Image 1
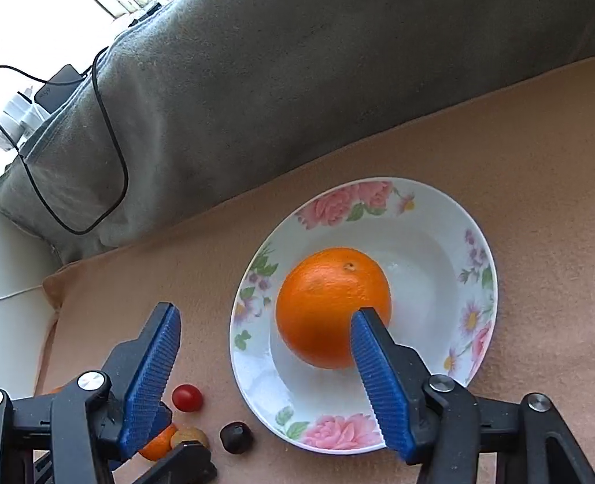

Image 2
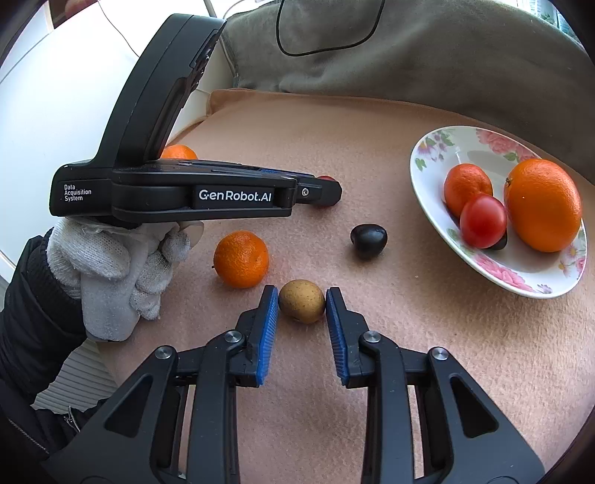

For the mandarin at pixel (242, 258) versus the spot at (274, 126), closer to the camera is the mandarin at pixel (242, 258).
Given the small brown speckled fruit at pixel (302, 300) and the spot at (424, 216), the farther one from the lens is the spot at (424, 216).
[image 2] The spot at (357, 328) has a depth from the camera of 8.5 centimeters.
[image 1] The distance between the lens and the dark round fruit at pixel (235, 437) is 21.8 centimeters.
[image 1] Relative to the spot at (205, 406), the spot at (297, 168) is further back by 5.3 centimeters.
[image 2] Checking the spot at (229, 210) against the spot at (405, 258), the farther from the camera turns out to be the spot at (405, 258).
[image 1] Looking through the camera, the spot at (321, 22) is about 19.7 centimeters away.
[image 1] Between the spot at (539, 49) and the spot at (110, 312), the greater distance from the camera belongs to the spot at (110, 312).
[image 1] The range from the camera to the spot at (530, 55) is 20.3 centimeters.
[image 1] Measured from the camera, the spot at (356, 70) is 22.9 centimeters away.
